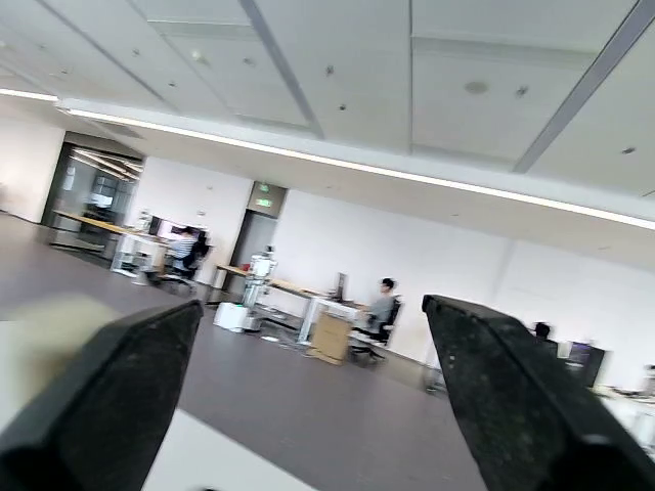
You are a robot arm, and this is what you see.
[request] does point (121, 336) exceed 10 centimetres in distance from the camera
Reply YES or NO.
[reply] NO
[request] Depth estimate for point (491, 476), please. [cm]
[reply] 6.8
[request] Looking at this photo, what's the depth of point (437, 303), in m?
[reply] 0.093
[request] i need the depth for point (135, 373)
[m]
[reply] 0.069
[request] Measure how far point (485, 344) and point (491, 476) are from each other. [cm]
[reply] 2.8
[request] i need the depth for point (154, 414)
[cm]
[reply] 7.5
